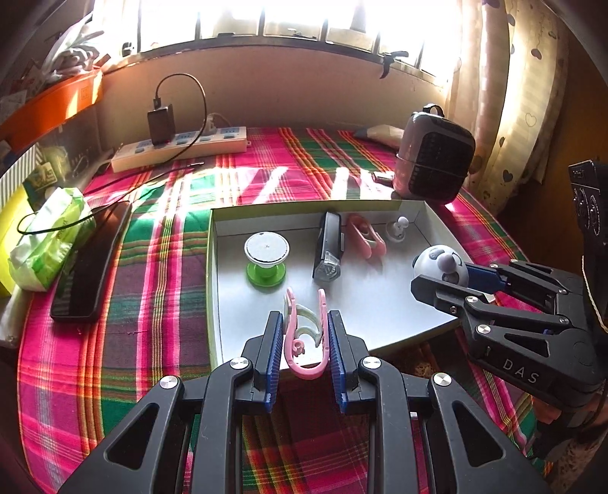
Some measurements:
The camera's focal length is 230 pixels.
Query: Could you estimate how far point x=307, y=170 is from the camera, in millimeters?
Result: 329 millimeters
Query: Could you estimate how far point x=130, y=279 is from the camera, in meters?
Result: 0.173 meters
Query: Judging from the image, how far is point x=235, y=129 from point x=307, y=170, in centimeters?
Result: 17.2 centimeters
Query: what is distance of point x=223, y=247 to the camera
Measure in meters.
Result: 0.208 meters
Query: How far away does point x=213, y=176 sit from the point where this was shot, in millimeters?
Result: 290 millimeters
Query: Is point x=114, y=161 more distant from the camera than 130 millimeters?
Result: Yes
